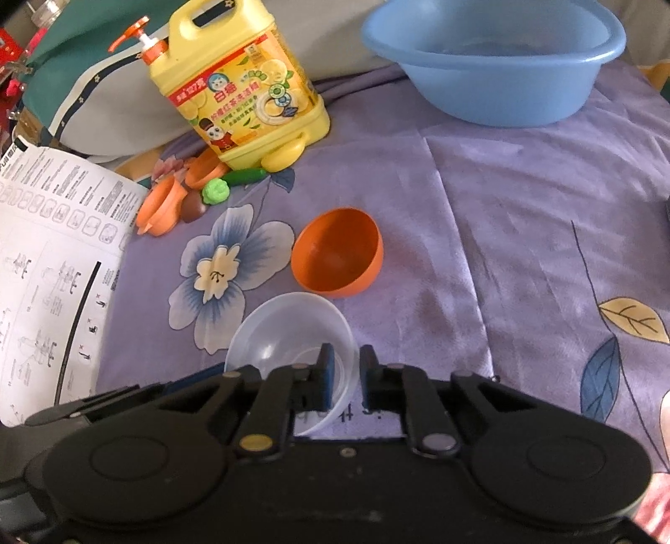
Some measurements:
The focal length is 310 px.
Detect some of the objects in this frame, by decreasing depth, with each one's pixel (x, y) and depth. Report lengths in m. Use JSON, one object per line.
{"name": "orange toy", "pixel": [207, 166], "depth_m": 0.410}
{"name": "orange toy", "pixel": [160, 211], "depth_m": 0.375}
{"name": "brown toy food", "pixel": [193, 207], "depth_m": 0.373}
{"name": "green toy vegetable", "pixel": [217, 191], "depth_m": 0.354}
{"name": "green toy vegetable", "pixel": [249, 176], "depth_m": 0.353}
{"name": "yellow toy fruit", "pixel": [282, 157], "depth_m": 0.333}
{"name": "yellow detergent bottle", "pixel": [235, 78], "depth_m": 0.260}
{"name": "orange bowl", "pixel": [339, 253], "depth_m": 0.235}

